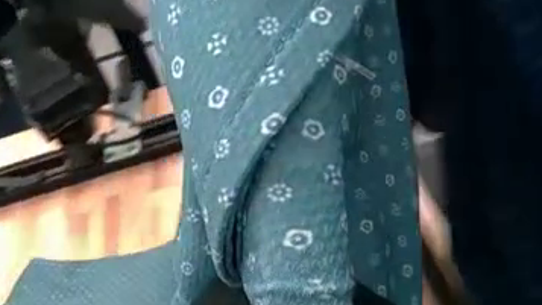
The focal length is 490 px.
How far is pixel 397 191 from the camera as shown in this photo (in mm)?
114

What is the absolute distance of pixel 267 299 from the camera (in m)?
0.074

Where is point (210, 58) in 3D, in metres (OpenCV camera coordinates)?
(-0.011, -0.017, 0.091)

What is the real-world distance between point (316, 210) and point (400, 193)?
41 millimetres

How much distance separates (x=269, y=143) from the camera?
82 mm

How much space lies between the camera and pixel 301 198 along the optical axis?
0.080 meters

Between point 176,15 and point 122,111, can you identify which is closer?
point 176,15

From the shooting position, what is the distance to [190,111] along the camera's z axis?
0.300 feet

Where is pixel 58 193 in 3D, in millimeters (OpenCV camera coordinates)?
(-314, 60, 699)

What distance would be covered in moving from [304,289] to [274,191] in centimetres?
1.6

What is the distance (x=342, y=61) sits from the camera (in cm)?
8.9

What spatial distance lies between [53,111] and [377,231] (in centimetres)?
60.0

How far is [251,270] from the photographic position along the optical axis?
0.256 feet

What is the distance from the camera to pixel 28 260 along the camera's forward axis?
608 millimetres

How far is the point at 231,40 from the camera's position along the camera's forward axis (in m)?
0.089

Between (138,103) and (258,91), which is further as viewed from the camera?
(138,103)

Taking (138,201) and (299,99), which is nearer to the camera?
(299,99)

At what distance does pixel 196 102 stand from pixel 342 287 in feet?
0.137

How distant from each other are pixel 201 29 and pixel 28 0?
0.274 m

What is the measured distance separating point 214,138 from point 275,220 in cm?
1.9

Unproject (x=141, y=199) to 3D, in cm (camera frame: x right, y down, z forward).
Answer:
(-17.5, 6.4, 65.1)
